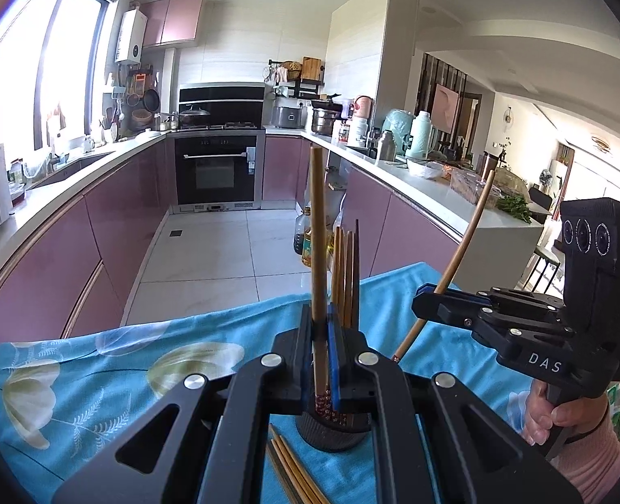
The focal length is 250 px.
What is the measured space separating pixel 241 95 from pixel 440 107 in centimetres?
280.1

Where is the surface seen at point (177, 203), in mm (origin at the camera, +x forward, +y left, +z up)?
(2139, 1277, 464)

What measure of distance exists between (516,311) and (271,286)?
4.808 ft

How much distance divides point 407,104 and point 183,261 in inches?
78.92

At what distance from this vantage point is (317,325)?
0.369 feet

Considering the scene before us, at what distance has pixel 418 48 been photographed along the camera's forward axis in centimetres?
230.8

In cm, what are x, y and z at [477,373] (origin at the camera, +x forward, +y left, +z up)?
(28.4, -25.3, -18.8)

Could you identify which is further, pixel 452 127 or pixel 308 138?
pixel 452 127

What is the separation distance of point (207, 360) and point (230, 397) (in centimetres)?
26.7

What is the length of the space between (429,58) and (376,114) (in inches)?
93.09

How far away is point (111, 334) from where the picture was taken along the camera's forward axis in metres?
0.264

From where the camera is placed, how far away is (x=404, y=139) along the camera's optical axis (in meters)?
1.425

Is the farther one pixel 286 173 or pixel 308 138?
pixel 286 173

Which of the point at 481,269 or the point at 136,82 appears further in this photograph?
the point at 136,82

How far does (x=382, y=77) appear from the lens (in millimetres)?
1382

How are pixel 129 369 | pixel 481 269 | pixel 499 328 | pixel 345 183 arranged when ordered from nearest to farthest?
pixel 499 328 < pixel 129 369 < pixel 481 269 < pixel 345 183

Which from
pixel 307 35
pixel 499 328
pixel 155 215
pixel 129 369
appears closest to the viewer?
pixel 499 328

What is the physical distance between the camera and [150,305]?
122.1 centimetres

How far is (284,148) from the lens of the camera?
2.152m

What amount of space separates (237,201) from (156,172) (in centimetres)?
87.0

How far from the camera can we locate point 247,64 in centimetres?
204.0

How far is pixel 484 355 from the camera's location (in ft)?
1.033

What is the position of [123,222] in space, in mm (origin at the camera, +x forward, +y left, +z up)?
(1108, 1049, 161)
